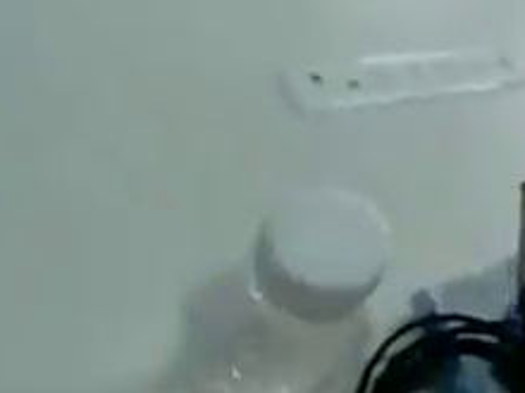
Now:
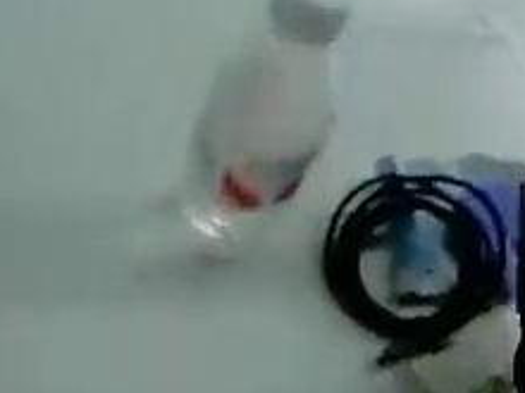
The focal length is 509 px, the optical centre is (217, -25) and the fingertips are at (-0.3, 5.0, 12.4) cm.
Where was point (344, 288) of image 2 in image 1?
out of view
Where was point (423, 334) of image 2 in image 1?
out of view
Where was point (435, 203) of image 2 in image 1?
[482, 340]
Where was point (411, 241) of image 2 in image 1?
[457, 386]
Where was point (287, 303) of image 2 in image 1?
out of view
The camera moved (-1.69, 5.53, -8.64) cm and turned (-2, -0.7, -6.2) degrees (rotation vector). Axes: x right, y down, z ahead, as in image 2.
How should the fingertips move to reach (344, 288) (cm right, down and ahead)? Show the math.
Match in image 1: out of view, so can't triangulate
Estimated depth ≈ 24.5 cm
Right of the camera ≈ 7.3 cm
Down from the camera ≈ 18.0 cm
From the fingertips = (right, down, depth) − fingertips = (7.3, 18.0, 24.5) − (-0.3, 5.0, 12.4) = (7.6, 13.0, 12.1) cm
Between the fingers? no
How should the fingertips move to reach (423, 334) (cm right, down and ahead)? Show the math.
Match in image 1: out of view, so can't triangulate
Estimated depth ≈ 21.8 cm
Right of the camera ≈ 11.7 cm
Down from the camera ≈ 20.4 cm
From the fingertips = (right, down, depth) − fingertips = (11.7, 20.4, 21.8) − (-0.3, 5.0, 12.4) = (12.0, 15.4, 9.4) cm
Between the fingers? no
